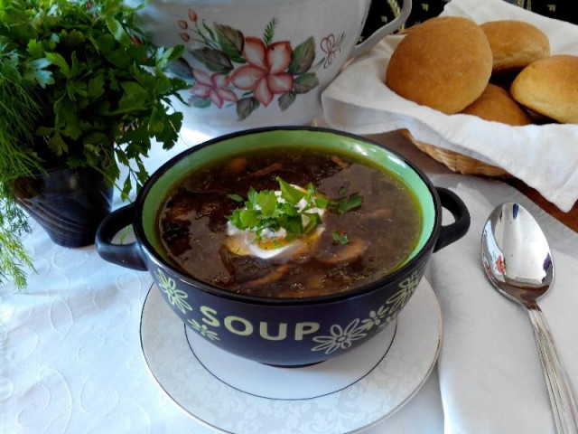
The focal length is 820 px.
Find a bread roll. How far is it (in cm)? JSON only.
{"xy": [442, 64], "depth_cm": 56.8}
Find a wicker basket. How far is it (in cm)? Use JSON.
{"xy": [459, 160], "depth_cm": 54.9}
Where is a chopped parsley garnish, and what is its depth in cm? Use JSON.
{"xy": [286, 210], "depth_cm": 39.9}
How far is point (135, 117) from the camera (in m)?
0.455
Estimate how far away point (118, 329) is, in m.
0.435
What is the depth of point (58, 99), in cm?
42.7
